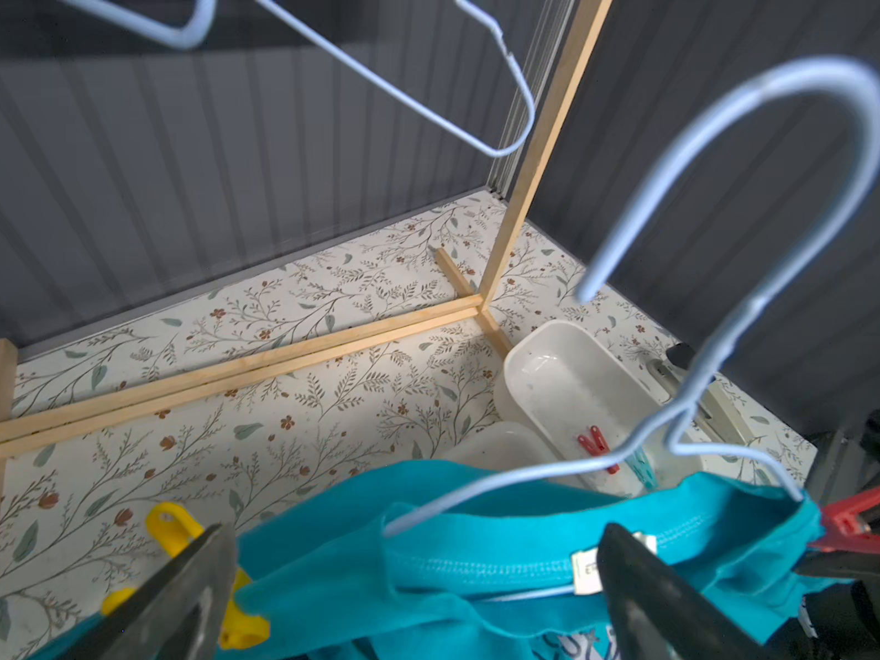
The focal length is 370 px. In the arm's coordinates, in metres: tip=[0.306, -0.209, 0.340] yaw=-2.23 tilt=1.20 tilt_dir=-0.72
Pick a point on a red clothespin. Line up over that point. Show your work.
Red clothespin: pixel (849, 535)
Spot straight below the gripper: (355, 643)
Error right in the image ≈ 0.226 m
Error up in the image ≈ 0.026 m
Image right, in the arm's axes = (cos(yaw), sin(yaw)) = (cos(-2.23), sin(-2.23)) = (-0.612, -0.790)
Image up, in the arm's axes = (-sin(yaw), cos(yaw)) = (0.790, -0.612)
Move = error right * image right + error up * image up = 0.226 * (-0.612, -0.790) + 0.026 * (0.790, -0.612) = (-0.118, -0.194) m
New position = tip + move = (0.306, -0.209) + (-0.118, -0.194) = (0.188, -0.403) m
Distance to move = sqrt((-0.118)^2 + (-0.194)^2) = 0.227 m
Already lined up (within 0.02 m)? 0.227 >= 0.02, so no
